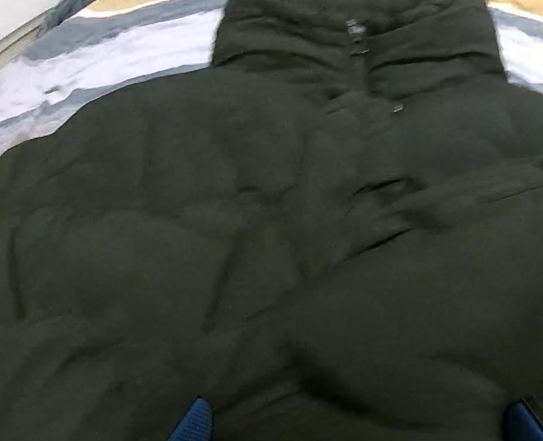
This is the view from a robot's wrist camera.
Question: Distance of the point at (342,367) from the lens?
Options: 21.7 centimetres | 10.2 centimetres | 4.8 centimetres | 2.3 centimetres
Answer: 10.2 centimetres

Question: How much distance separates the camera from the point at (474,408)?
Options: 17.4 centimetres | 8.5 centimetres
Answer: 8.5 centimetres

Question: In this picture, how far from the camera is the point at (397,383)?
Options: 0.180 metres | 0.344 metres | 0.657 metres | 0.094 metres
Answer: 0.094 metres

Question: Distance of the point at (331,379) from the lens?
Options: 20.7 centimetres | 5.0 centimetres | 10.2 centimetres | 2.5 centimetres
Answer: 10.2 centimetres

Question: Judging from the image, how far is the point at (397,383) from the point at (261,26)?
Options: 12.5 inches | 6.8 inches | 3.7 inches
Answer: 12.5 inches

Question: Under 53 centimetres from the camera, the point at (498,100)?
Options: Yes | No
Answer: Yes

